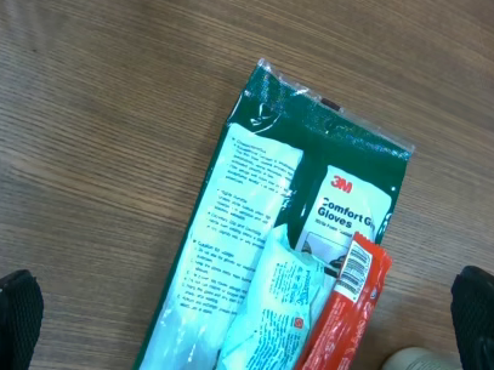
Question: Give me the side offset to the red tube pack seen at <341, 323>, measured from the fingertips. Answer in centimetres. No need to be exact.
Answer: Just about 5 centimetres right.

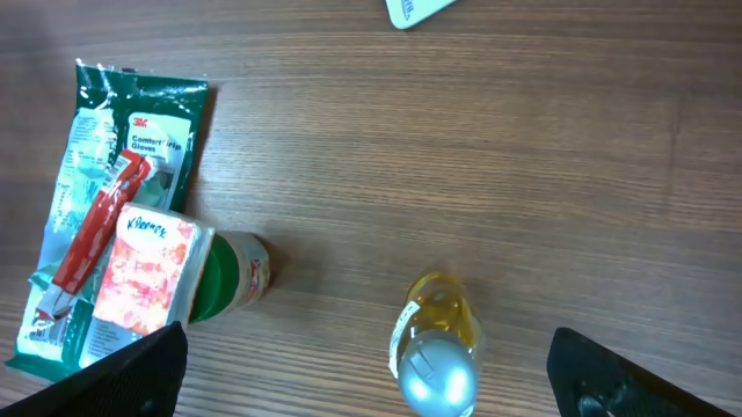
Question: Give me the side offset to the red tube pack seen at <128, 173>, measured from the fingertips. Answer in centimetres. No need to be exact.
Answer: Just about 20 centimetres left.

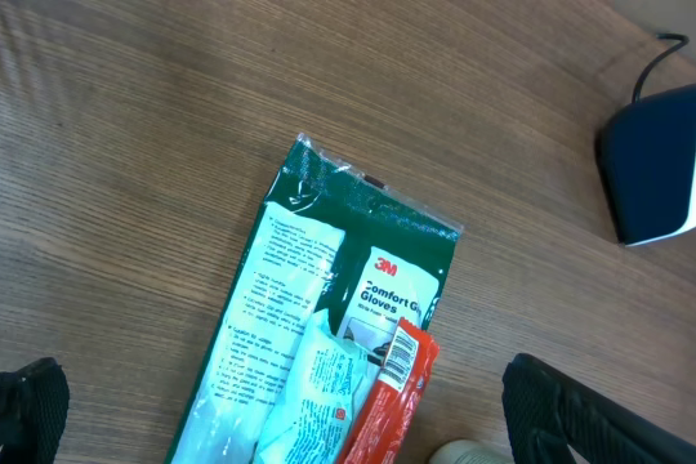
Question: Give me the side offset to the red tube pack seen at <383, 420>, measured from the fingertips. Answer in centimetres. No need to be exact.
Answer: Just about 5 centimetres right.

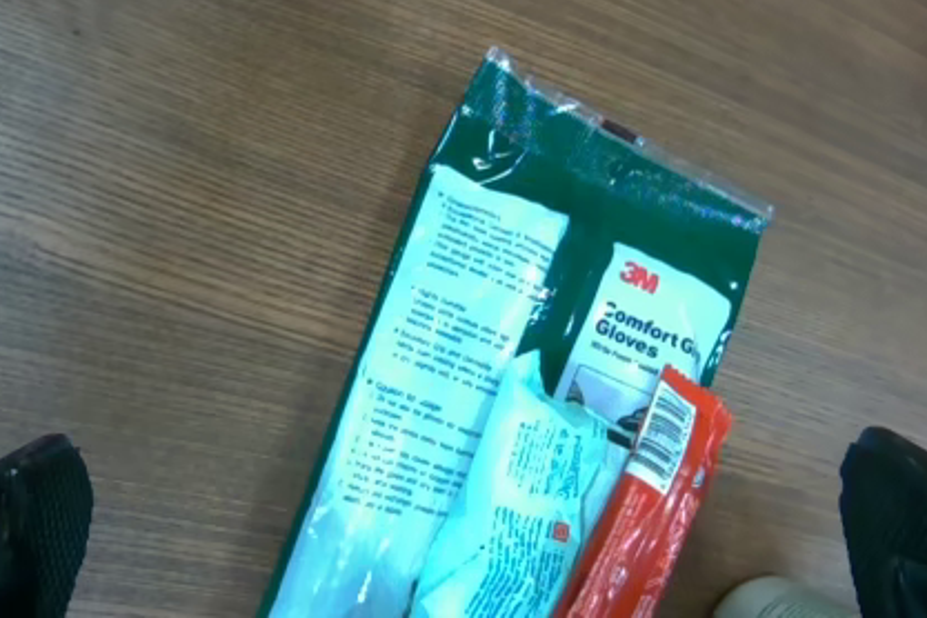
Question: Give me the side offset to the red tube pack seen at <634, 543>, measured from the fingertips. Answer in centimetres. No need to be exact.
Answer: Just about 5 centimetres right.

